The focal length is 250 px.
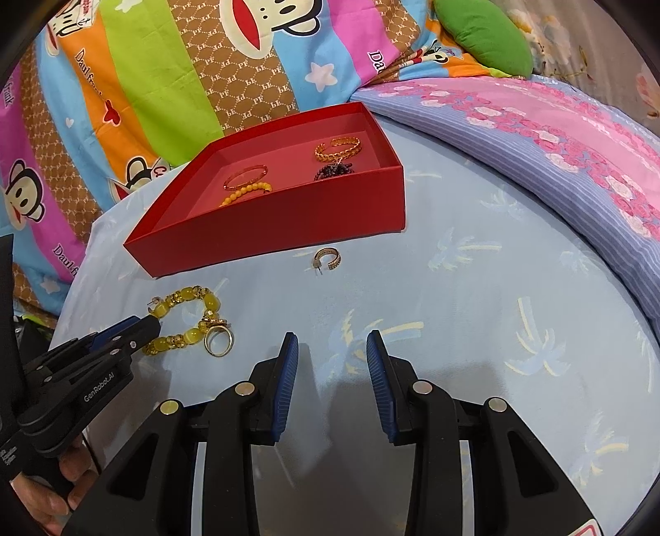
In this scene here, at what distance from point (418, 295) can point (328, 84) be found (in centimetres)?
42.9

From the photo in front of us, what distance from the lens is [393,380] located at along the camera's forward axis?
8.2 centimetres

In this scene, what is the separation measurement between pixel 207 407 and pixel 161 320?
14.1cm

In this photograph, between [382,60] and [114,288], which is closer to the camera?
[114,288]

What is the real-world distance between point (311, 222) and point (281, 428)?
0.424ft

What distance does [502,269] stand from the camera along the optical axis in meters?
0.135

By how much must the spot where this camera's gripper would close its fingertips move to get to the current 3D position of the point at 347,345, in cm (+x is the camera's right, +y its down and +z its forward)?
(0.7, -0.1, 0.1)

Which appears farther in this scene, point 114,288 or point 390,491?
point 114,288

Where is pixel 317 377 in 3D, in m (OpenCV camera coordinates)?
(-0.007, 0.051, 0.122)

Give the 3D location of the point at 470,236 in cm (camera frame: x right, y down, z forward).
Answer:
(9.7, -2.8, 15.7)

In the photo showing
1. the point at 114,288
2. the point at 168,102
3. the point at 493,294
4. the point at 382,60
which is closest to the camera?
the point at 493,294

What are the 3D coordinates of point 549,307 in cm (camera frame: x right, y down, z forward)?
(12.7, 1.8, 10.9)

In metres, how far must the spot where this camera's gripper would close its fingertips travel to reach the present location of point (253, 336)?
0.051

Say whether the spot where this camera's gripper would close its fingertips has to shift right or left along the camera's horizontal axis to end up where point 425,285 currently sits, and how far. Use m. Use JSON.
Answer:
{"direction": "right", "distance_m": 0.054}

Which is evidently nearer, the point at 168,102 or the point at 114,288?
the point at 114,288

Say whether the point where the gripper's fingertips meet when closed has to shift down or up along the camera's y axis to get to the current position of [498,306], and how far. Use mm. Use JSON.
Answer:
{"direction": "up", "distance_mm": 20}

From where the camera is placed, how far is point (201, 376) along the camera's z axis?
135mm

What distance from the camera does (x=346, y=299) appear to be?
0.491ft

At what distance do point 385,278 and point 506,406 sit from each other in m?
0.104

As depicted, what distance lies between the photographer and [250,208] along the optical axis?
0.156 m

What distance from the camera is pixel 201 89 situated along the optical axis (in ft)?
1.032

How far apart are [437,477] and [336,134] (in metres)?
0.383

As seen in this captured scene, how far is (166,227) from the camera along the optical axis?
6.42 inches

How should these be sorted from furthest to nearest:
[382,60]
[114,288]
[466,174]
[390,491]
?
[382,60] → [114,288] → [466,174] → [390,491]

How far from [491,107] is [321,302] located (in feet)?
1.146

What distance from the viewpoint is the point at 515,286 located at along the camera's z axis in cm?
12.4

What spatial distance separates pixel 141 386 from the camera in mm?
137
